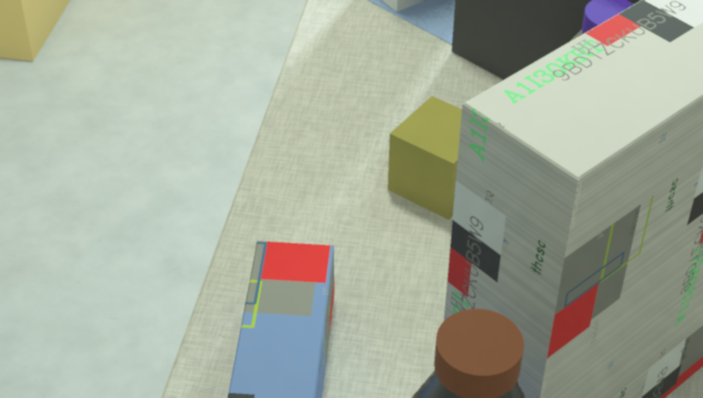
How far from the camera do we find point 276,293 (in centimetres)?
62.2

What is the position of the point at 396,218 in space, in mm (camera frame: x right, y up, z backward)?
(26, -11, -719)

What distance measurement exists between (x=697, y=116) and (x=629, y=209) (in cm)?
4.3

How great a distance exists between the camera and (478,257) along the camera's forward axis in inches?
19.64

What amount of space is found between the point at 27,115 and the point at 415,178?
1503 millimetres

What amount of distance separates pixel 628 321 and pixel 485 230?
9.0 cm

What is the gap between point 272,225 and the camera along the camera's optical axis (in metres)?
0.71

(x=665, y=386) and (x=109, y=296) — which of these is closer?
(x=665, y=386)

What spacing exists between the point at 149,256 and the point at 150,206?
0.354 ft

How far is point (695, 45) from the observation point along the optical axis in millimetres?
488

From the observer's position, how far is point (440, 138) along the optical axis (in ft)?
2.31

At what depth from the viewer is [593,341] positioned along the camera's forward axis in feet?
1.70

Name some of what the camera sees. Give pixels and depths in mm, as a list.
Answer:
- cube (426, 157): 699 mm

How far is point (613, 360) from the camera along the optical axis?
54.6 cm

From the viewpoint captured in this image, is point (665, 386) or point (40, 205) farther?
point (40, 205)

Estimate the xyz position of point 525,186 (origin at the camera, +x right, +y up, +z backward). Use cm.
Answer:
(6.3, 0.5, -45.5)

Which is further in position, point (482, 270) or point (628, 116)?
point (482, 270)

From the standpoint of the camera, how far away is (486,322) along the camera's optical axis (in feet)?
1.43
